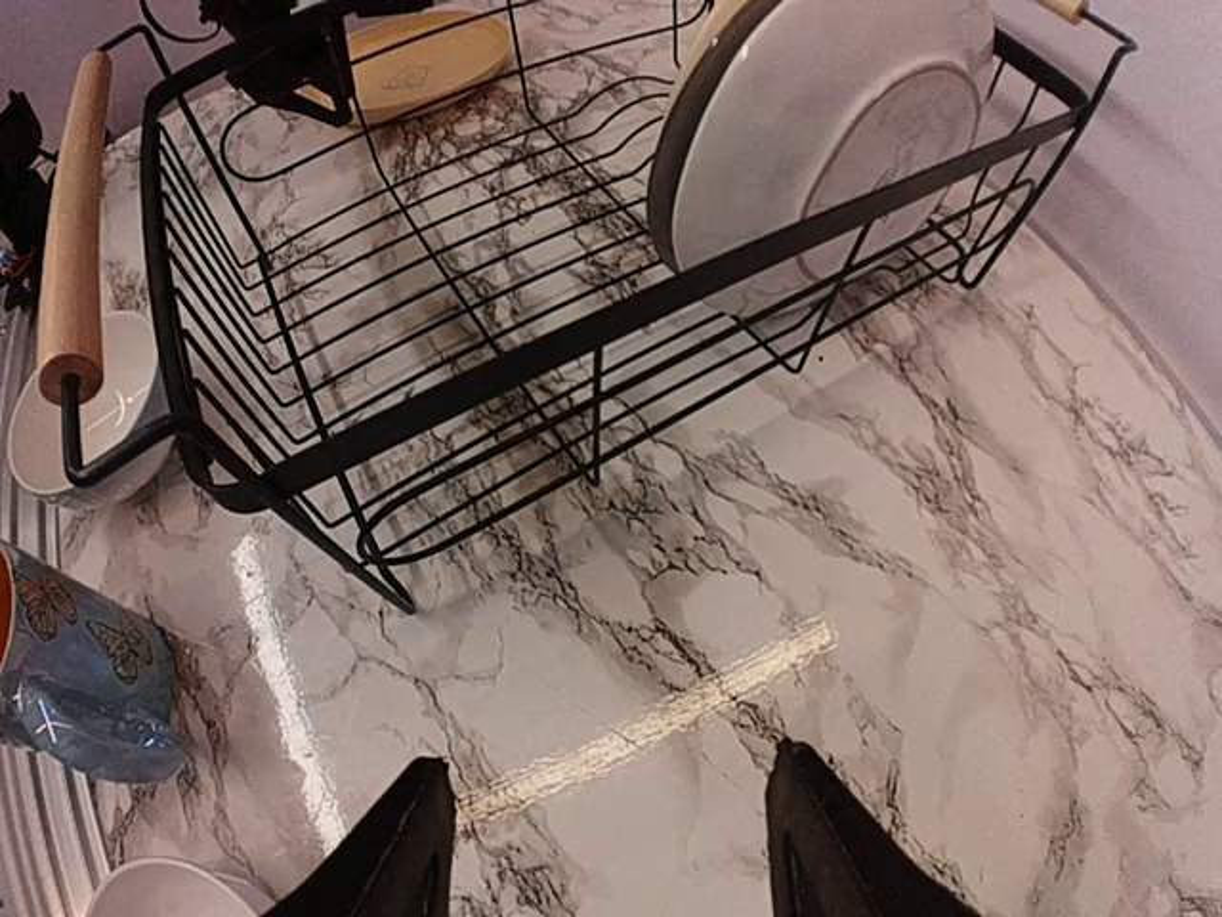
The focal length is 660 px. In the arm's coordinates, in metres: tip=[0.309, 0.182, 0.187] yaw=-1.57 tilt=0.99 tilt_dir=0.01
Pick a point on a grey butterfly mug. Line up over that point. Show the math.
Grey butterfly mug: pixel (86, 667)
Spot straight below the gripper: (607, 794)
Offset right in the image ≈ -0.216 m
Offset up in the image ≈ 0.024 m
Image right, in the arm's axes = (cos(yaw), sin(yaw)) = (cos(-1.57), sin(-1.57)) = (0.001, -1.000)
Image up, in the arm's axes = (-sin(yaw), cos(yaw)) = (1.000, 0.001)
Move = offset right * image right + offset up * image up = -0.216 * (0.001, -1.000) + 0.024 * (1.000, 0.001) = (0.024, 0.216) m
Goal = tip + move = (0.309, 0.182) + (0.024, 0.216) = (0.333, 0.398) m
Length of the move = sqrt(0.024^2 + 0.216^2) = 0.217 m
Already lined up (within 0.02 m)? 0.217 >= 0.02, so no
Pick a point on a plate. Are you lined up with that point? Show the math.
Plate: pixel (812, 104)
Spot straight below the gripper: (607, 794)
Offset right in the image ≈ 0.078 m
Offset up in the image ≈ 0.214 m
Image right, in the arm's axes = (cos(yaw), sin(yaw)) = (cos(-1.57), sin(-1.57)) = (0.001, -1.000)
Image up, in the arm's axes = (-sin(yaw), cos(yaw)) = (1.000, 0.001)
Move = offset right * image right + offset up * image up = 0.078 * (0.001, -1.000) + 0.214 * (1.000, 0.001) = (0.214, -0.078) m
Goal = tip + move = (0.309, 0.182) + (0.214, -0.078) = (0.523, 0.104) m
Length of the move = sqrt(0.214^2 + (-0.078)^2) = 0.228 m
Lined up (within 0.02 m)? 0.228 >= 0.02, so no
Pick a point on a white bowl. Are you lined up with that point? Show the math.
White bowl: pixel (128, 400)
Spot straight below the gripper: (607, 794)
Offset right in the image ≈ -0.282 m
Offset up in the image ≈ 0.186 m
Image right, in the arm's axes = (cos(yaw), sin(yaw)) = (cos(-1.57), sin(-1.57)) = (0.001, -1.000)
Image up, in the arm's axes = (-sin(yaw), cos(yaw)) = (1.000, 0.001)
Move = offset right * image right + offset up * image up = -0.282 * (0.001, -1.000) + 0.186 * (1.000, 0.001) = (0.186, 0.282) m
Goal = tip + move = (0.309, 0.182) + (0.186, 0.282) = (0.495, 0.464) m
Length of the move = sqrt(0.186^2 + 0.282^2) = 0.338 m
Lined up (within 0.02 m)? 0.338 >= 0.02, so no
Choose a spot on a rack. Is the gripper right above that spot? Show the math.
Rack: pixel (426, 319)
Spot straight below the gripper: (607, 794)
Offset right in the image ≈ -0.105 m
Offset up in the image ≈ 0.253 m
Image right, in the arm's axes = (cos(yaw), sin(yaw)) = (cos(-1.57), sin(-1.57)) = (0.001, -1.000)
Image up, in the arm's axes = (-sin(yaw), cos(yaw)) = (1.000, 0.001)
Move = offset right * image right + offset up * image up = -0.105 * (0.001, -1.000) + 0.253 * (1.000, 0.001) = (0.253, 0.105) m
Goal = tip + move = (0.309, 0.182) + (0.253, 0.105) = (0.562, 0.287) m
Length of the move = sqrt(0.253^2 + 0.105^2) = 0.274 m
Lined up (within 0.02 m)? 0.274 >= 0.02, so no
